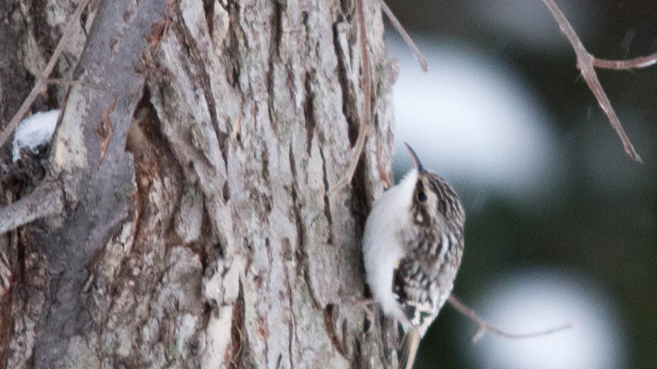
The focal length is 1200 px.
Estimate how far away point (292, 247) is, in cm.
51.8
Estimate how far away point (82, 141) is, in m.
0.462
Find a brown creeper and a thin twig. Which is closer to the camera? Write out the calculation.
Brown creeper: pixel (414, 247), depth ~ 62.4 cm
Thin twig: pixel (492, 328), depth ~ 56.4 cm
Depths: 56.4 < 62.4
Closer: thin twig
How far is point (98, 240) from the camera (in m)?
0.477
